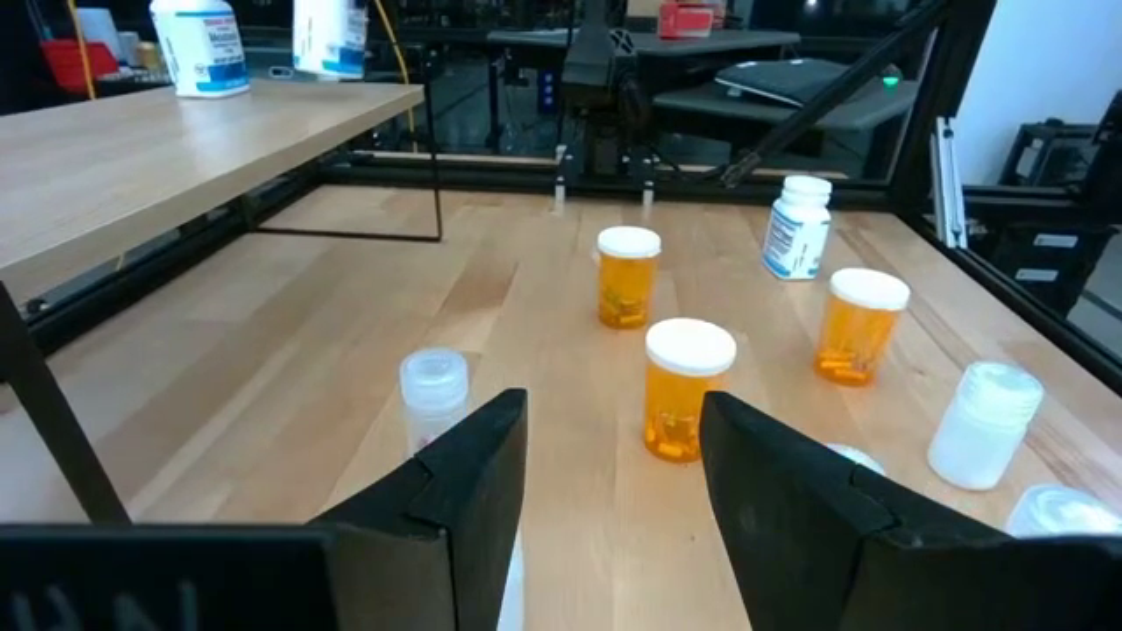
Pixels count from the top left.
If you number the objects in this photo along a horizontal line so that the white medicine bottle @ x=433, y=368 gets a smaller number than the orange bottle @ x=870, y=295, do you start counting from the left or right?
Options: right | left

left

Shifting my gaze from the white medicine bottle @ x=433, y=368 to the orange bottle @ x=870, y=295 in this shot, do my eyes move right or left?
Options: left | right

right

